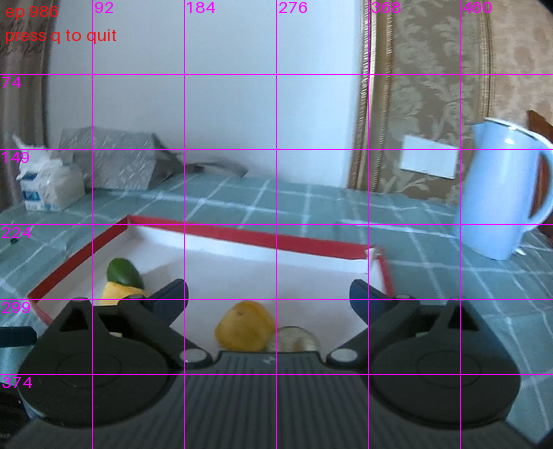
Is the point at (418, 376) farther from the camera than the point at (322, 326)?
no
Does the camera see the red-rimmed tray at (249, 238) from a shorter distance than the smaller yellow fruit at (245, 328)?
no
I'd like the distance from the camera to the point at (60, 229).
The point at (60, 229) sits about 32.6 centimeters away.
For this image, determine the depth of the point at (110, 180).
It's 46.9 centimeters away.
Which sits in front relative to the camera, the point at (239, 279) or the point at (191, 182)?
The point at (239, 279), by the look of it.
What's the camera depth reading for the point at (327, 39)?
57.2 centimeters from the camera.
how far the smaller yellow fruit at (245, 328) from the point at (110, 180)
They're about 45.8 centimeters apart.
